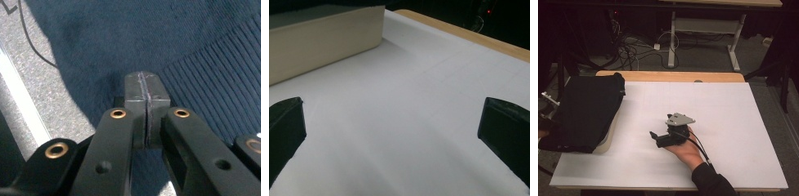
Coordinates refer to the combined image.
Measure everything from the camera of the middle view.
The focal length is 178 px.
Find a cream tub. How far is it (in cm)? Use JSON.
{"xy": [298, 45], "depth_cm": 22.1}
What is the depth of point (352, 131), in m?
0.182
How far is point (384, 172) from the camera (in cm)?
15.1
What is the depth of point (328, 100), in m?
0.215
